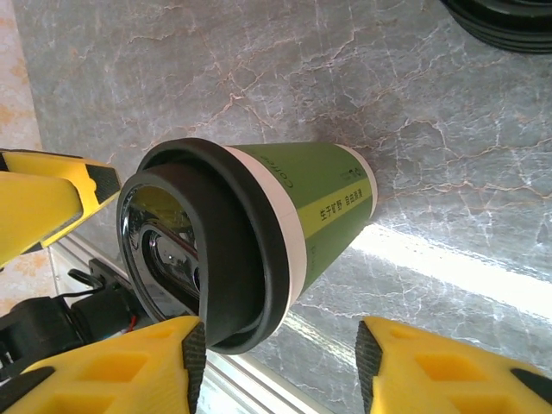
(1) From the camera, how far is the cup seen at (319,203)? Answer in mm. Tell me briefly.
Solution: About 138 mm from the camera.
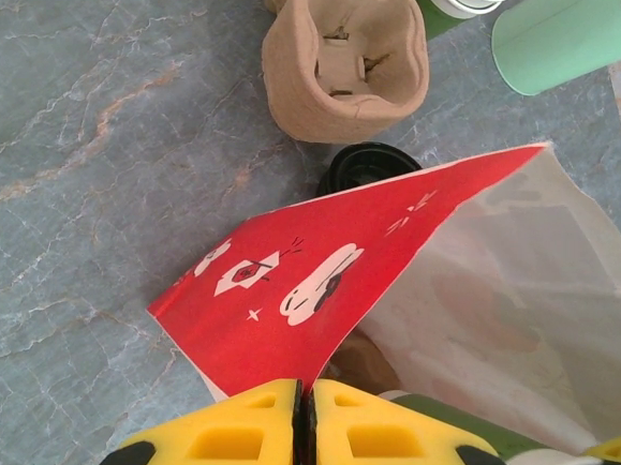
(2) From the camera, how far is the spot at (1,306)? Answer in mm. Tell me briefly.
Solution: About 279 mm from the camera.
